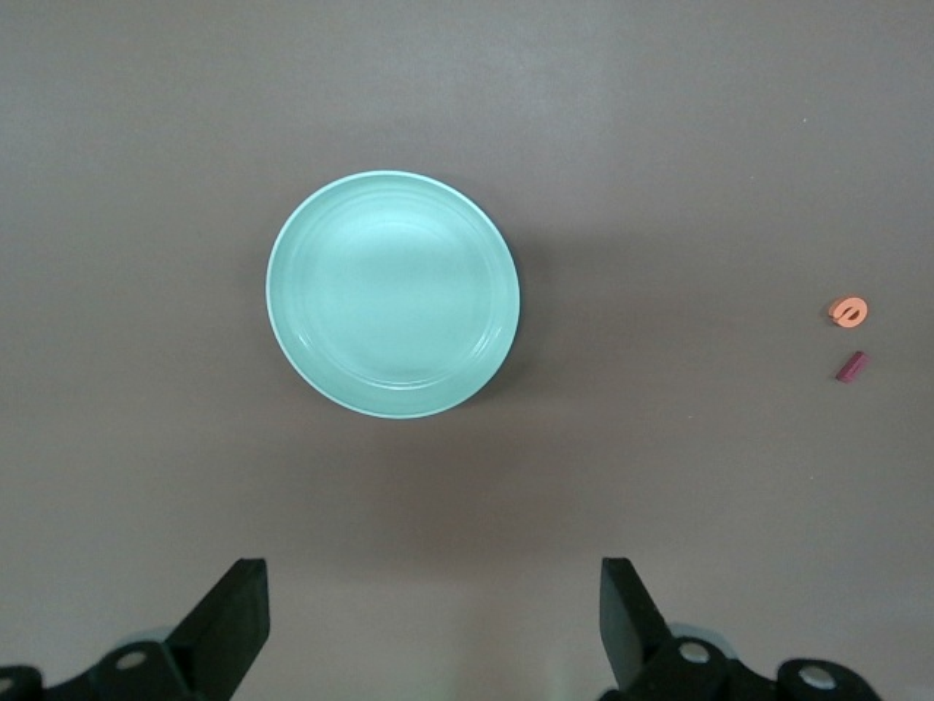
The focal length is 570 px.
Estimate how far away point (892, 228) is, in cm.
44.0
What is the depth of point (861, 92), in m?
0.408
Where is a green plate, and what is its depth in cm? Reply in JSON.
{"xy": [394, 284], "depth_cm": 45.7}
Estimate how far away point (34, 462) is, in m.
0.522
